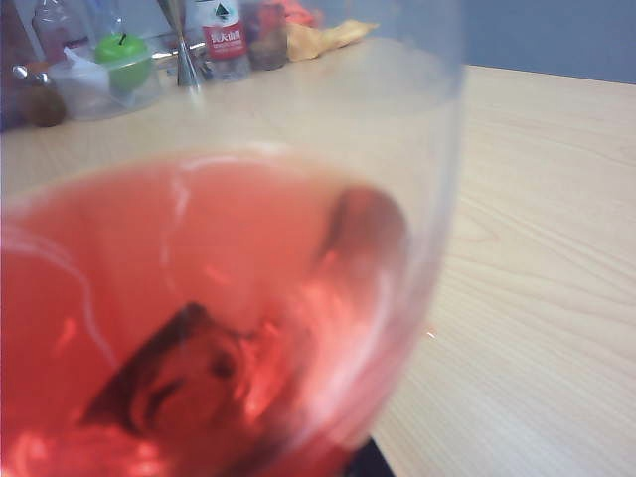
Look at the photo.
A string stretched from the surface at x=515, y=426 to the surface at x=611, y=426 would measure 0.034 m.
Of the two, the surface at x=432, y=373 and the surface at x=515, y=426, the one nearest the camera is the surface at x=515, y=426.
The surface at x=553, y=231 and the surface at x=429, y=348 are 0.128 m apart.
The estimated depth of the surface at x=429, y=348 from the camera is 0.214 m.
